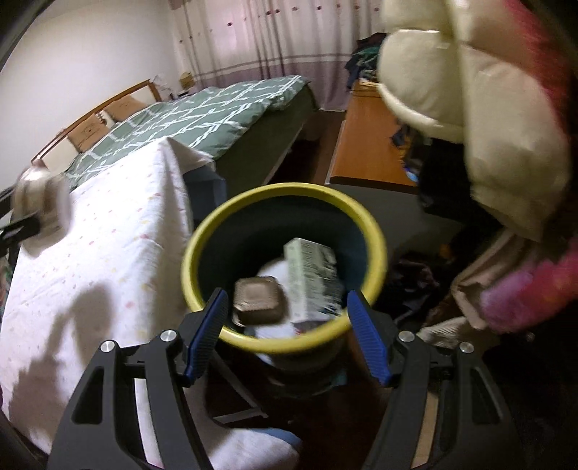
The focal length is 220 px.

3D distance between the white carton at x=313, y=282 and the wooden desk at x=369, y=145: 53.6 cm
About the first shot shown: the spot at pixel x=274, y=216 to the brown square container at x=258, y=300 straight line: 12.9 cm
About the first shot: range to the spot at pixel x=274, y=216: 33.7 cm
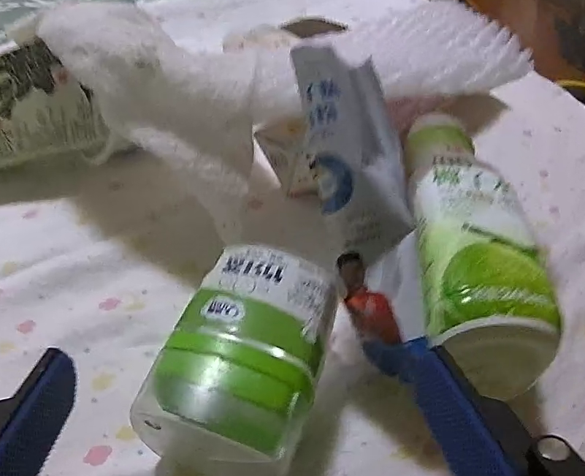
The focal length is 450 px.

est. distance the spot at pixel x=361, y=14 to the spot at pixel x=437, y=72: 29.2 cm
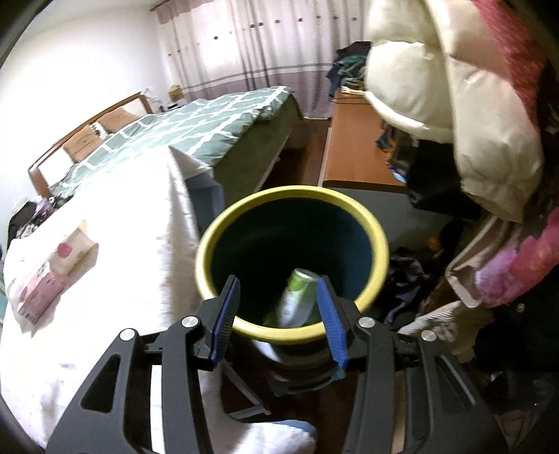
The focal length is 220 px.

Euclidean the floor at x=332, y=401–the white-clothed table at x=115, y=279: 82.6 cm
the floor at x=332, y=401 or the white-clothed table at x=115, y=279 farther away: the floor
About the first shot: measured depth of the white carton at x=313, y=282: 29.5 cm
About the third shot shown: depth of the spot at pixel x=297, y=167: 183.0 cm
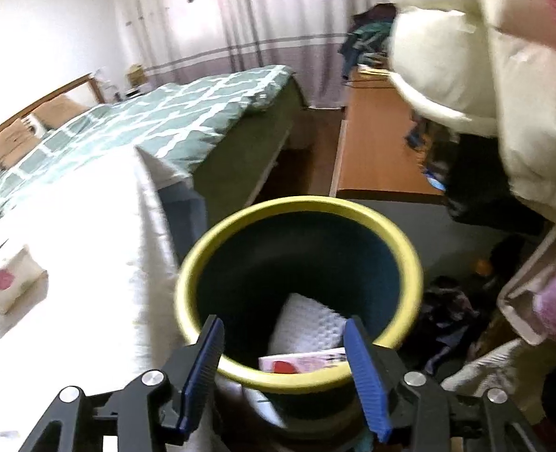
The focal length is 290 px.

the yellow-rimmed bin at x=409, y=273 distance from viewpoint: 24.1 cm
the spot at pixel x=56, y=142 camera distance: 170.4 cm
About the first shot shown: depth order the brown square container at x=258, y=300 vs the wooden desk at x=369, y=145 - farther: the wooden desk
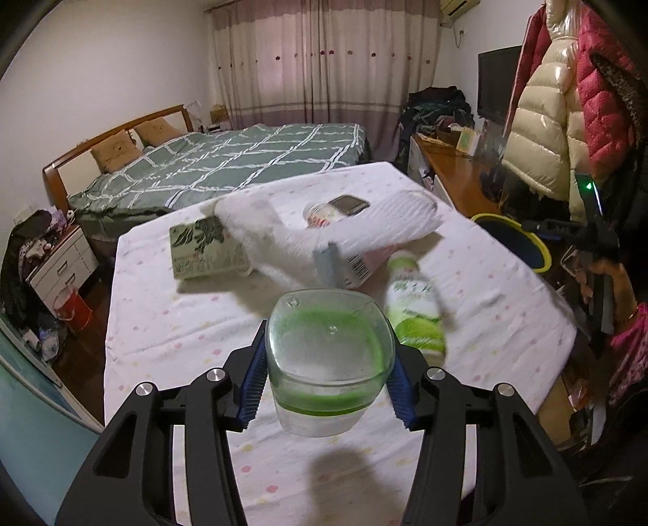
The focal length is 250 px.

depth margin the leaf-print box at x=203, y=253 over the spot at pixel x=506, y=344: 7.4 cm
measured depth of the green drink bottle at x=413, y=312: 19.7 cm
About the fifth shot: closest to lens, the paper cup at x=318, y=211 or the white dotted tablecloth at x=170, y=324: the white dotted tablecloth
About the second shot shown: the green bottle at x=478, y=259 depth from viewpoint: 14.1 cm
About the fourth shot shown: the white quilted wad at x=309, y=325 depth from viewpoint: 33.6 cm
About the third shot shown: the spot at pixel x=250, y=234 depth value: 33.9 cm
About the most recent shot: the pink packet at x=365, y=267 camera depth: 26.3 cm
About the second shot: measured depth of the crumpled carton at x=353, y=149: 14.9 cm
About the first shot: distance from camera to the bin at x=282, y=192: 32.1 cm
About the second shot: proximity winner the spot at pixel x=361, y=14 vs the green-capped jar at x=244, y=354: the green-capped jar at x=244, y=354
